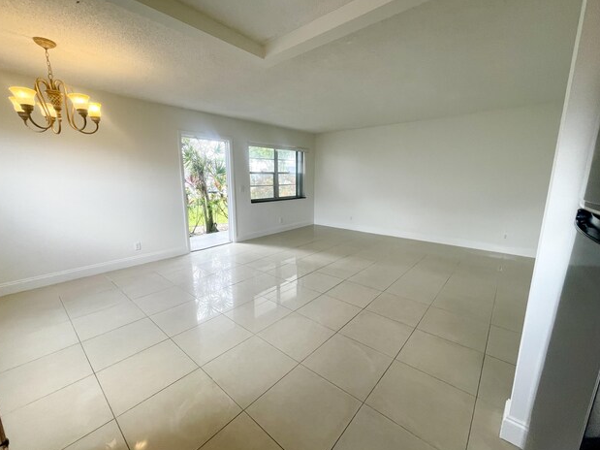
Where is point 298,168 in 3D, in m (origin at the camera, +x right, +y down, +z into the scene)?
(-0.06, -1.47, 6.34)

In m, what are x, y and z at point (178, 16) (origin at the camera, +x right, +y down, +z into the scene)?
(-0.80, -1.38, 1.61)

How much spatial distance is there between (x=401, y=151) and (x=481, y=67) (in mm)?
2675

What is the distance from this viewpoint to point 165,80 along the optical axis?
276cm

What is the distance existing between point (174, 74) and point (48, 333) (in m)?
2.69

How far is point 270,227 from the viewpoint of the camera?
570 centimetres

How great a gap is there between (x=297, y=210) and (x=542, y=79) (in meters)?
4.67

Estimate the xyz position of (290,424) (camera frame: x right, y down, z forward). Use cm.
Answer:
(-5, 109, 136)

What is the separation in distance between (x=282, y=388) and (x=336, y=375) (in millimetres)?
377

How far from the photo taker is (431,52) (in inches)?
85.4

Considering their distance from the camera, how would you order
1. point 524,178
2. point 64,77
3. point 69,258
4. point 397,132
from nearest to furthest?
point 64,77 < point 69,258 < point 524,178 < point 397,132

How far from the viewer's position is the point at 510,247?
13.9 ft

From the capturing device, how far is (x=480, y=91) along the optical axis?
10.4ft

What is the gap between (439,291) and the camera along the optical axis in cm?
290

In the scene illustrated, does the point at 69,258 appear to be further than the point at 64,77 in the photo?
Yes

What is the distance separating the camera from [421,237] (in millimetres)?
5152

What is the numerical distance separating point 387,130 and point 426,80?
2492 millimetres

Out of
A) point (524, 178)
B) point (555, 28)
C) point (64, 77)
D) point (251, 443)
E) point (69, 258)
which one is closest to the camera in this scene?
point (251, 443)

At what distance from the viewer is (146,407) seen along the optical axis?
1443 millimetres

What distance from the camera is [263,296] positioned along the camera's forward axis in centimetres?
277

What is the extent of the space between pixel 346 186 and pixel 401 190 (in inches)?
52.3

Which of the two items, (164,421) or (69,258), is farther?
(69,258)

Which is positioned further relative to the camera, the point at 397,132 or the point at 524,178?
the point at 397,132
